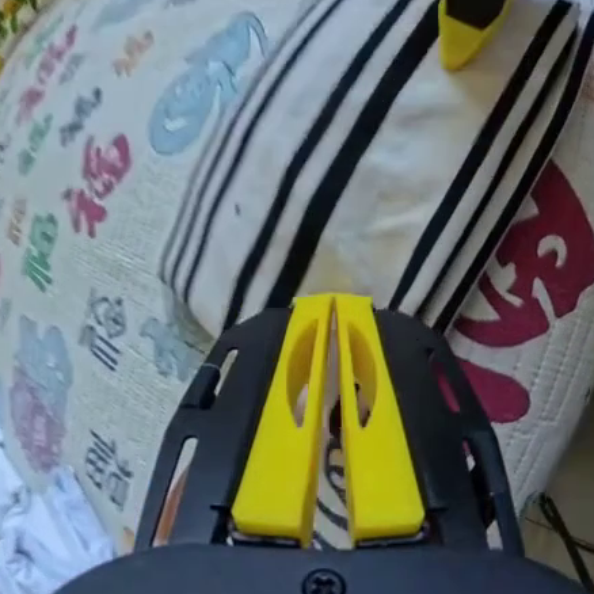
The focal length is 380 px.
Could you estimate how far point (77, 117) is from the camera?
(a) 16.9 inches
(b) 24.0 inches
(a)
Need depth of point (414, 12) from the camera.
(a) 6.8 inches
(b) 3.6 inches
(a)
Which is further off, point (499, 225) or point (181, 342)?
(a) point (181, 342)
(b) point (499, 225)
(a)
